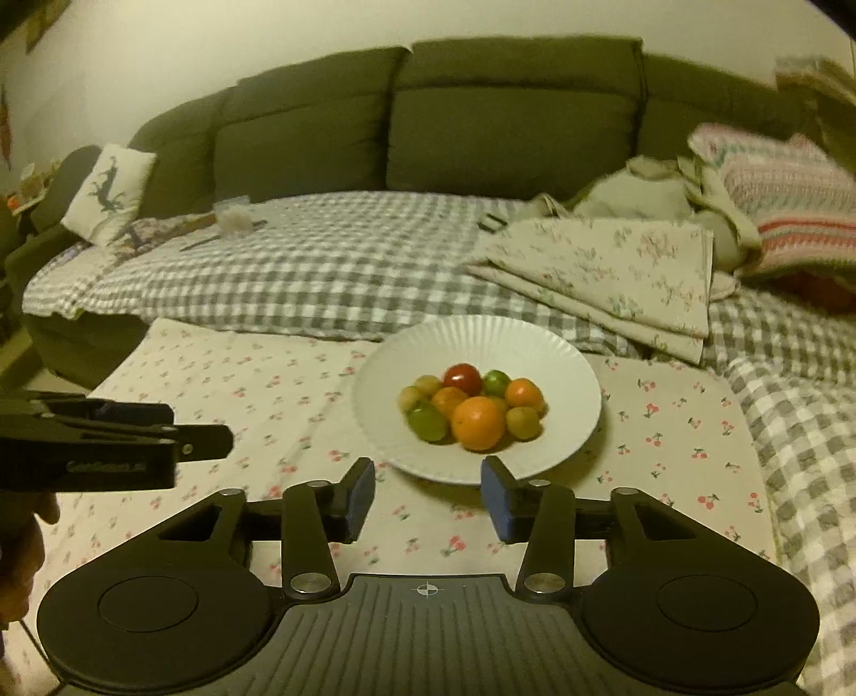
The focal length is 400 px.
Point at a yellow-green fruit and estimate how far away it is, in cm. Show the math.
Pixel: (521, 421)
Edges: (520, 407), (526, 440)
Apparent size = √((526 - 520)² + (440 - 407)²) = 34 px
Physical size ≈ 2.6 cm
Distance from the camera = focal length · physical size / apparent size = 400 · 2.6 / 34 = 30.6 cm
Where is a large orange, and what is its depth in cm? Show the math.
Pixel: (476, 421)
Edges: (459, 405), (497, 443)
Apparent size = √((497 - 459)² + (443 - 405)²) = 54 px
Physical size ≈ 4.1 cm
Distance from the camera = focal length · physical size / apparent size = 400 · 4.1 / 54 = 30.4 cm
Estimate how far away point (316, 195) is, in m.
0.859
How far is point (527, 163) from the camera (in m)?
0.731
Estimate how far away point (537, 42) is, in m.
0.668
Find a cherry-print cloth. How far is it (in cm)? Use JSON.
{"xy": [670, 436], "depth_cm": 29.4}
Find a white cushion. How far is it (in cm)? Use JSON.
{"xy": [108, 199], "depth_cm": 92.0}
